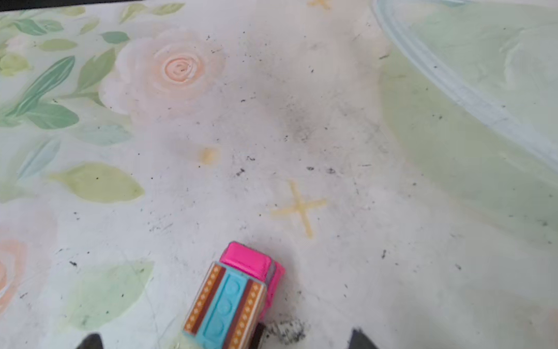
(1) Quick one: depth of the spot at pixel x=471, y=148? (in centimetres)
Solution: 22.1 centimetres
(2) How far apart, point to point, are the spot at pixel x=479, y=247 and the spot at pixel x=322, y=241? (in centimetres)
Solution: 7.5 centimetres
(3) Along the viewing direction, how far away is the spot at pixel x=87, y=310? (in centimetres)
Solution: 16.4 centimetres
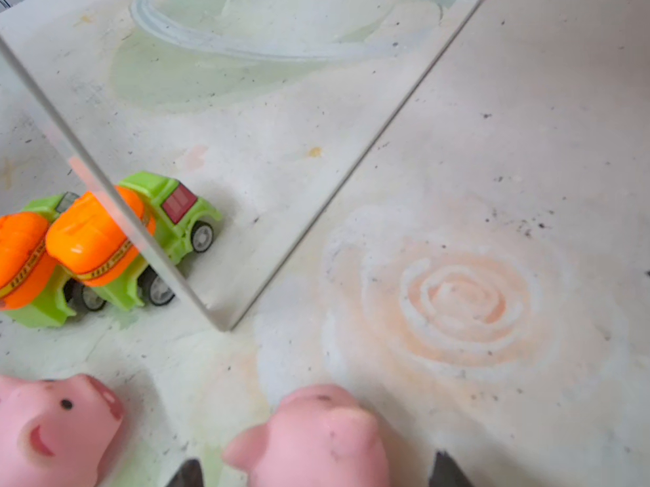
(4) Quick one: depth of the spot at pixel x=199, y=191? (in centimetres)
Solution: 18.7 centimetres
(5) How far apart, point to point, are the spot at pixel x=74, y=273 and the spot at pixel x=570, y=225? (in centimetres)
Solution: 15.1 centimetres
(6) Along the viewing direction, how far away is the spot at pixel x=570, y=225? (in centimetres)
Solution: 13.5 centimetres
